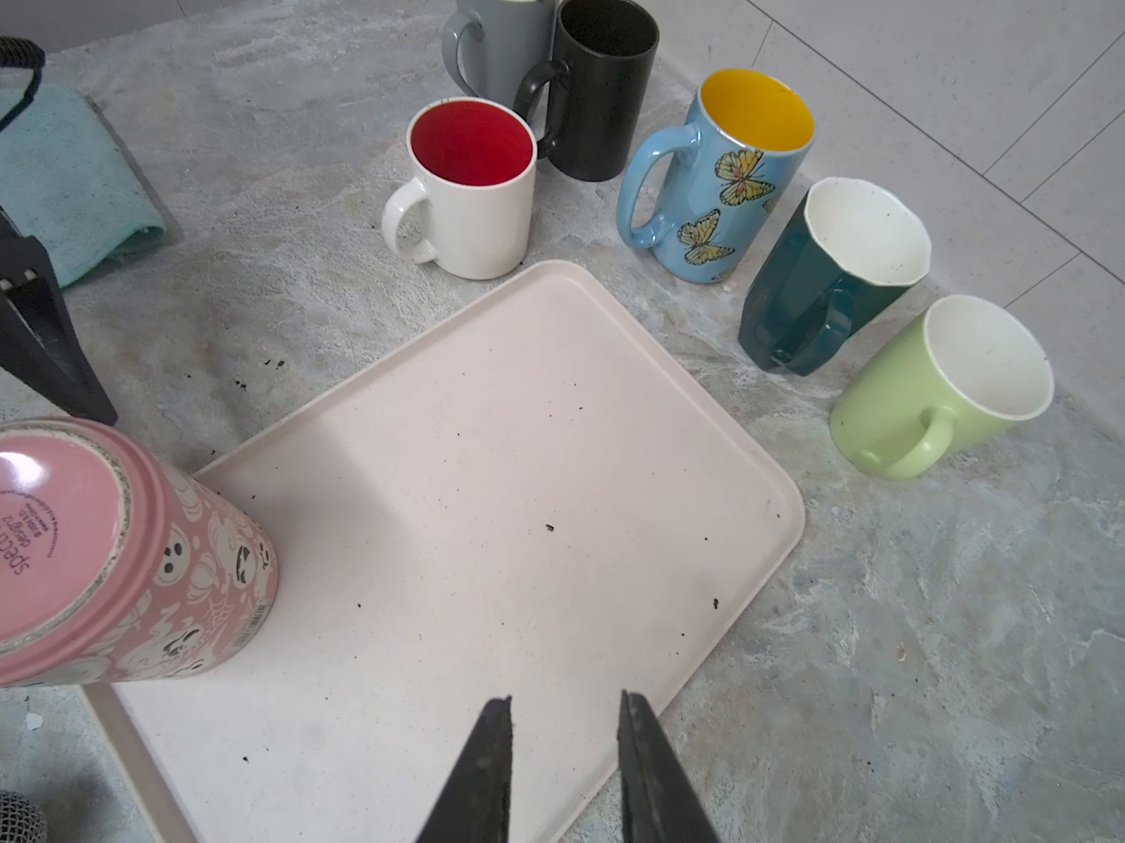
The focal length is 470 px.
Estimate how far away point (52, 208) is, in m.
0.33
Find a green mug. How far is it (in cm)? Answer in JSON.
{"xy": [905, 428], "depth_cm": 30.1}
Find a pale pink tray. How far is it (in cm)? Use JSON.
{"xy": [526, 513], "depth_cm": 30.6}
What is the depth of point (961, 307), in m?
0.30
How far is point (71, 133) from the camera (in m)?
0.35
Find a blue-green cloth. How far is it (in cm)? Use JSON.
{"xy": [71, 194], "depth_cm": 33.0}
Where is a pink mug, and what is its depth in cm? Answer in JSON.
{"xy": [94, 572], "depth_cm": 15.5}
